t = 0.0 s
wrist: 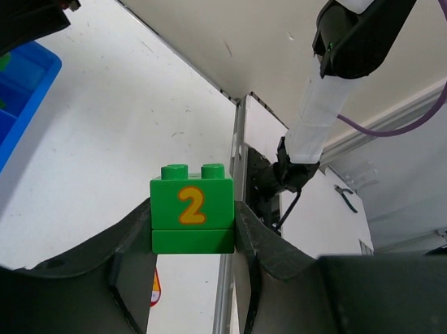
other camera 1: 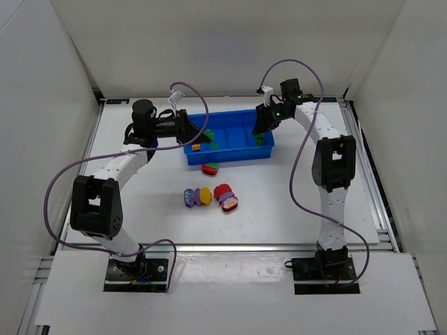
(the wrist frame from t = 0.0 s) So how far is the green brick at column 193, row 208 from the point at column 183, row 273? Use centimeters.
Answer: 36.3 cm.
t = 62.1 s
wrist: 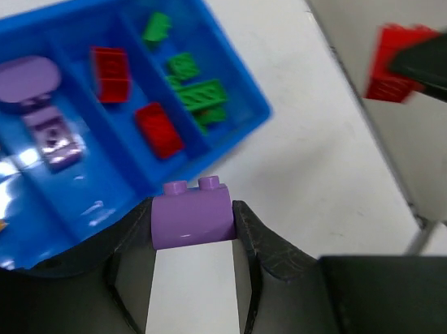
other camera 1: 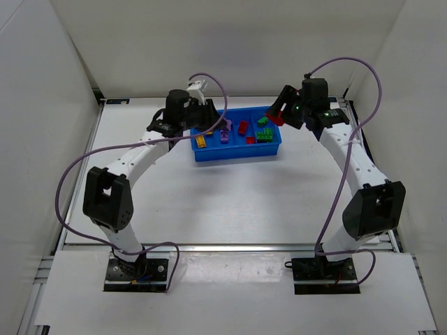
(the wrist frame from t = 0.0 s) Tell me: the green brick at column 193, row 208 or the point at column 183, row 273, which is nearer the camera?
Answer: The green brick at column 193, row 208.
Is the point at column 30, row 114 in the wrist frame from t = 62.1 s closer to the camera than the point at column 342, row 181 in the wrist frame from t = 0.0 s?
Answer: Yes.
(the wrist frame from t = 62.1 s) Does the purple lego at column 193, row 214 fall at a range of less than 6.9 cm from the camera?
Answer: No.
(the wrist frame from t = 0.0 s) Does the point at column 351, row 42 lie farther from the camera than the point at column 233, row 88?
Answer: No.
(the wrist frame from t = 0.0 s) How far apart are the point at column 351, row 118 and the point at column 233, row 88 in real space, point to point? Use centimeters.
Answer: 34.1 cm.
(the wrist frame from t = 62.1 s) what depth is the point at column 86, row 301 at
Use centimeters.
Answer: 6.0 cm.
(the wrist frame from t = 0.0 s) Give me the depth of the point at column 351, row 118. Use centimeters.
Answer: 91.1 cm.
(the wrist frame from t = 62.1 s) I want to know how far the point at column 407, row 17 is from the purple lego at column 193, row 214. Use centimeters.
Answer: 66.4 cm.
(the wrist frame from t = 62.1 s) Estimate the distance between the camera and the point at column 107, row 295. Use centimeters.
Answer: 7.2 cm.
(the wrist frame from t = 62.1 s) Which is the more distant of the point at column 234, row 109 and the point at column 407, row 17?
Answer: The point at column 407, row 17.
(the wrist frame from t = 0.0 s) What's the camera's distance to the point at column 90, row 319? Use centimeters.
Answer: 6.2 cm.
